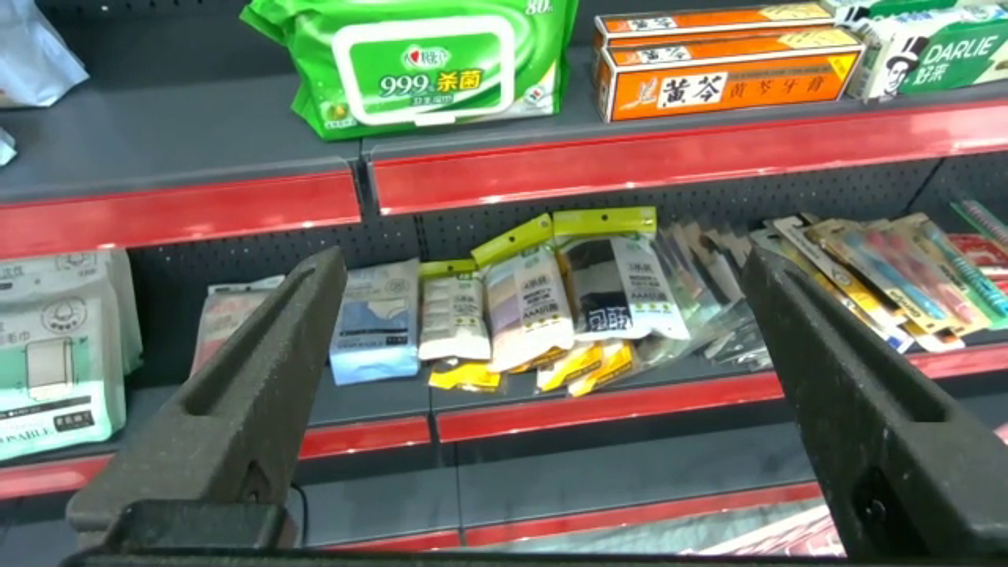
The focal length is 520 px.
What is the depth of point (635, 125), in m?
0.378
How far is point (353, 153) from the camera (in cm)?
38.2
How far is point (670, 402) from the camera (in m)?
0.690
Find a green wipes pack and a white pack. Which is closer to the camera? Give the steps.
Green wipes pack: at (407, 63), depth ≈ 33.5 cm
White pack: at (452, 328), depth ≈ 71.3 cm
Compare the depths: 33.5 < 71.3
Answer: green wipes pack
